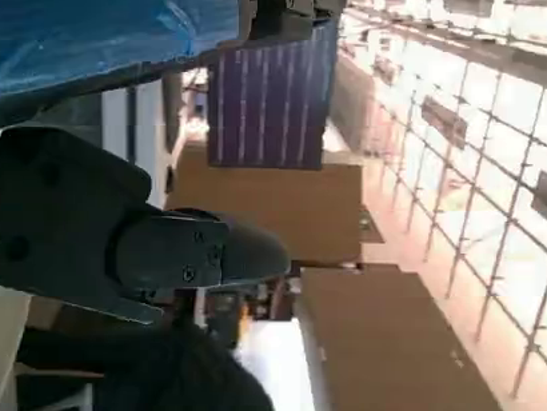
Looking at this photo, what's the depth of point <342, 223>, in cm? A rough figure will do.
Around 336 cm.
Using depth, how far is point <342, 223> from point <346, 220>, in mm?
They're about 32 mm apart.
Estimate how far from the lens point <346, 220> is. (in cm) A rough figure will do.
I'd say 336 cm.
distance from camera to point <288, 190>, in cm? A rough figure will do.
Around 325 cm.
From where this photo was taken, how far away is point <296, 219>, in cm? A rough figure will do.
It's 327 cm away.
